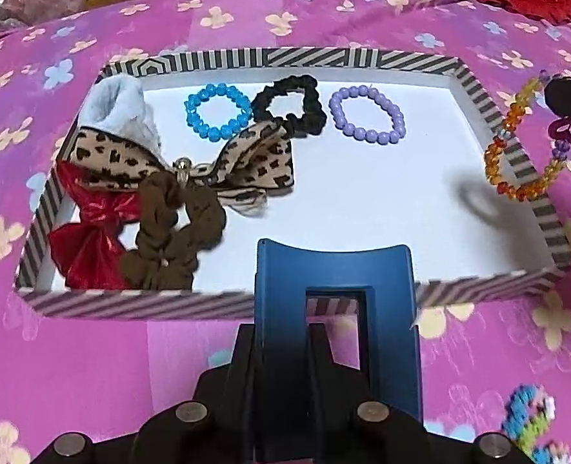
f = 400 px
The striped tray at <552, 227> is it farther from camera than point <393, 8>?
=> No.
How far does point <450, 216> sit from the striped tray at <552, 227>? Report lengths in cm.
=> Somewhere around 7.4 cm.
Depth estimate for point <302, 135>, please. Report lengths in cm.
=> I'd say 30.1 cm.
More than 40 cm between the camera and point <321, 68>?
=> No.
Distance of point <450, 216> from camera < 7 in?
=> No.
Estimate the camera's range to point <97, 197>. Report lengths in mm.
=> Looks like 232 mm.
